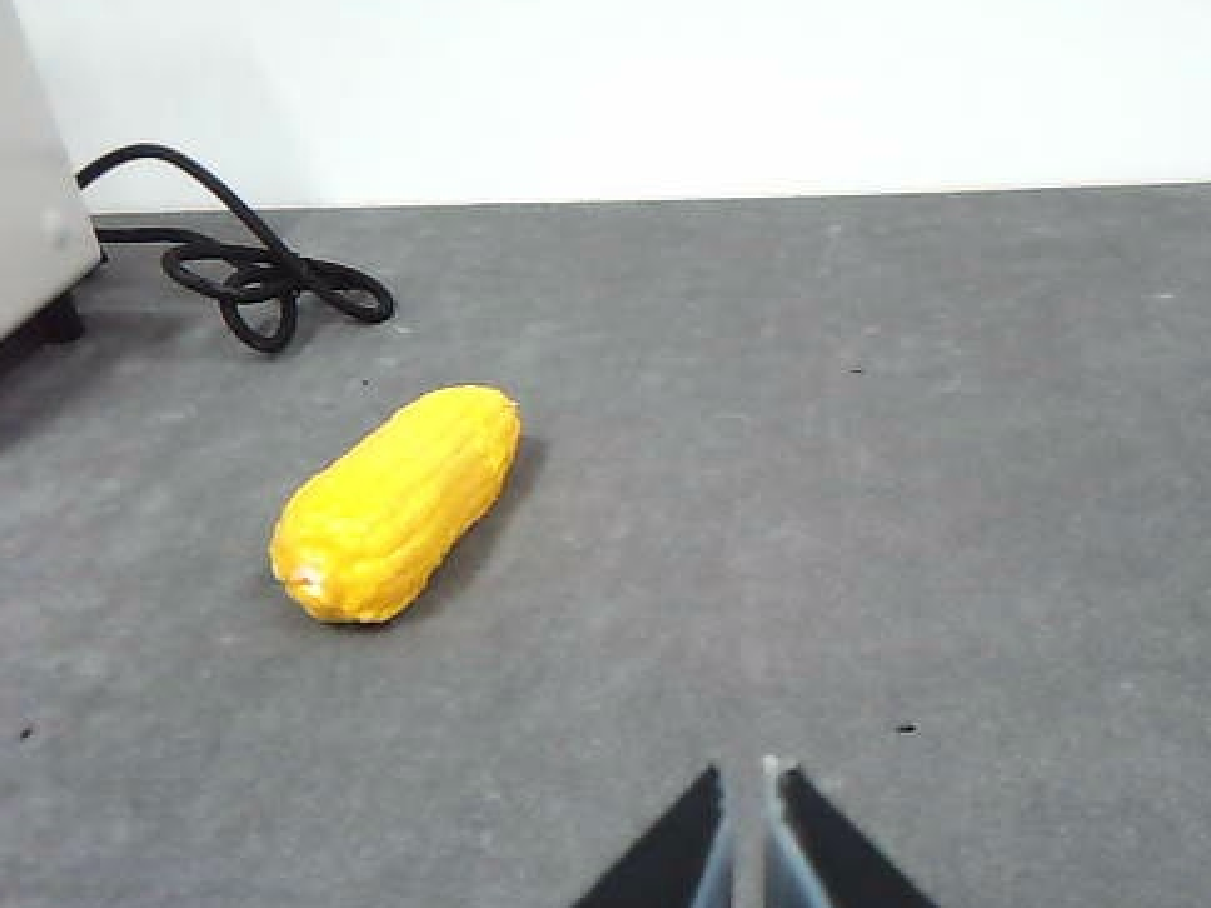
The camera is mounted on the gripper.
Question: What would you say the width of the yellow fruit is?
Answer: about 4.4 cm

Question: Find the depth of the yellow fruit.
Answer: about 34.1 cm

